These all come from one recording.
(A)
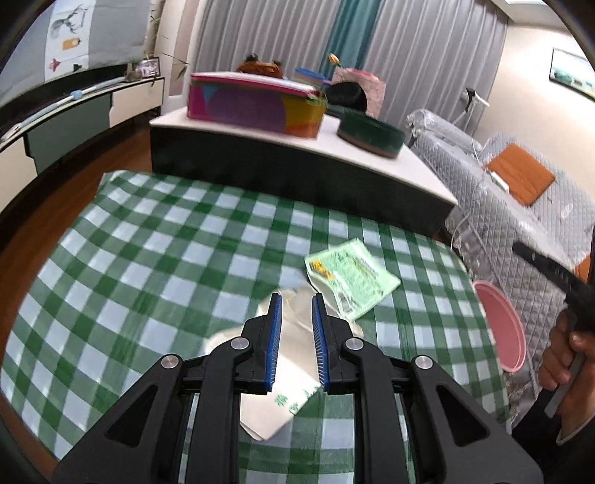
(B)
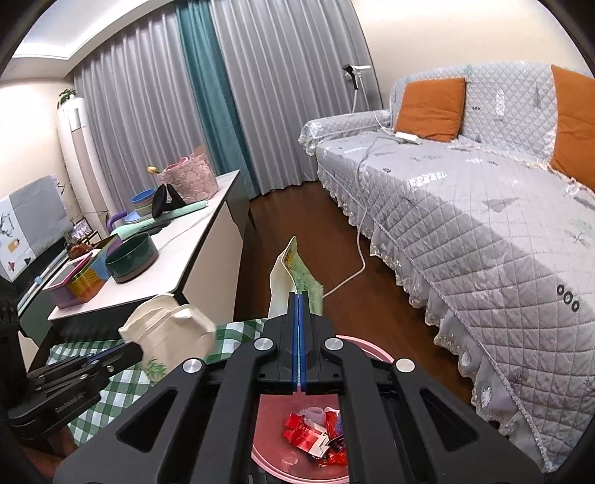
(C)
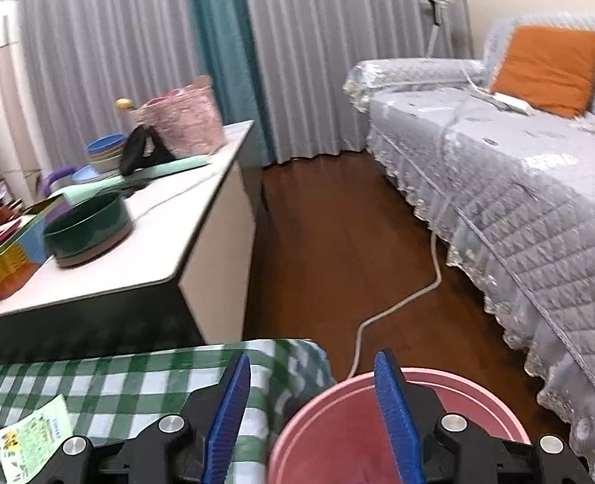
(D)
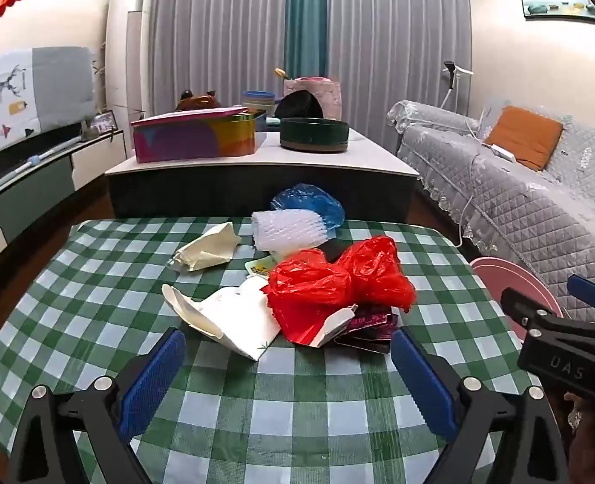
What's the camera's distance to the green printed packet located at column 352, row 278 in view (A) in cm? Approx. 29.4 cm
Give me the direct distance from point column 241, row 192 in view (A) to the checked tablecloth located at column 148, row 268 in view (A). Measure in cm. Approx. 20.2 cm
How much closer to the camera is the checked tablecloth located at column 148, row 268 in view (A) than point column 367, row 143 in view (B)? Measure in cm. 84.6 cm
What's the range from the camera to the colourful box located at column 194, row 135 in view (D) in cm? Approx. 41.0 cm
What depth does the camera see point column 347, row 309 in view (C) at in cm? Approx. 87.4 cm
